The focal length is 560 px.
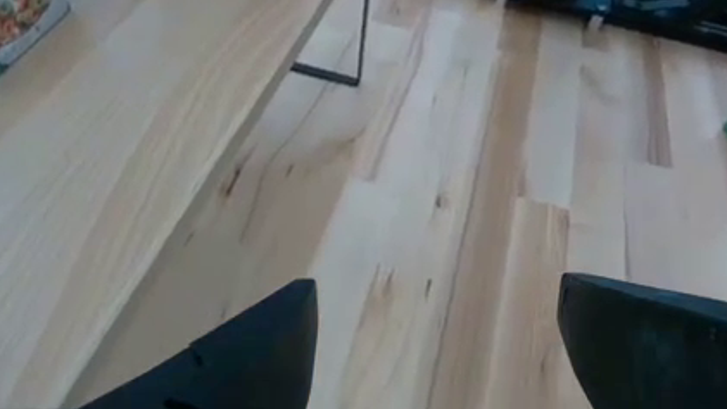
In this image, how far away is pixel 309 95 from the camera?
0.502 m

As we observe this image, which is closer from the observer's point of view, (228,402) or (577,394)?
(228,402)

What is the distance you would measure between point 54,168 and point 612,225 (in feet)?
1.263

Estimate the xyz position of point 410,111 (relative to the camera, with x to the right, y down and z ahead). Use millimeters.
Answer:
(42, -83, 500)

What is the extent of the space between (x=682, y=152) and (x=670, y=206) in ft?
0.249

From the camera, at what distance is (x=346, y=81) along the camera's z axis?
1.693ft

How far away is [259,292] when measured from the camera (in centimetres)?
37.2

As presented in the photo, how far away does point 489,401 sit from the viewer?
1.108 feet

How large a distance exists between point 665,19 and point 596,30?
78mm

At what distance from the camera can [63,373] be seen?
0.587 feet

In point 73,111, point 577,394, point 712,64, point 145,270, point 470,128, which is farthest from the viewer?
point 712,64

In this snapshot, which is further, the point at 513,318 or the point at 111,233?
the point at 513,318

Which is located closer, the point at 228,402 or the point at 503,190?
the point at 228,402

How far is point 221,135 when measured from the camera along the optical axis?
0.254 metres

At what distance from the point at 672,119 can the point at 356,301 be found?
1.217ft

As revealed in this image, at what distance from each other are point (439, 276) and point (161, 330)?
0.185m

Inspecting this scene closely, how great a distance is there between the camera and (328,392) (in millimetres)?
333

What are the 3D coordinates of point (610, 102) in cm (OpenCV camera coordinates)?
(24.2, -10.0, 53.6)

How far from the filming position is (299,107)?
49.0 centimetres

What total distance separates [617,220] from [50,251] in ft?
1.292

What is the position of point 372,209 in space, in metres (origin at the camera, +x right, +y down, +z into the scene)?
(0.007, 0.004, 0.425)

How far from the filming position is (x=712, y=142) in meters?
0.513

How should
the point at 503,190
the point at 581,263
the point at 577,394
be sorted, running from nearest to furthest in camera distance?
the point at 577,394 → the point at 581,263 → the point at 503,190
